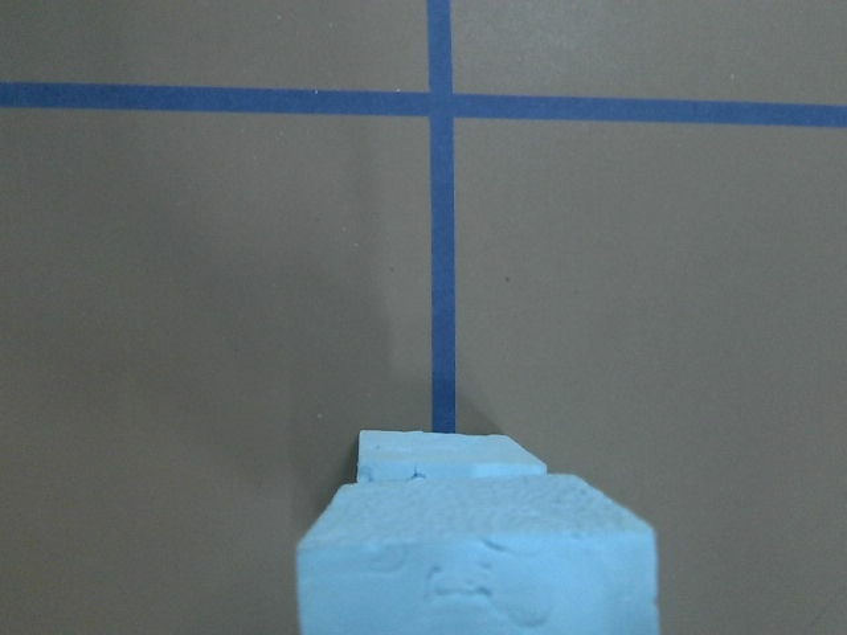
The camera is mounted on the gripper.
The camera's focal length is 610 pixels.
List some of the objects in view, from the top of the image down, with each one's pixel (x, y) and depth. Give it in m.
- light blue foam block: [383, 455], 0.205 m
- light blue foam block: [552, 554], 0.099 m

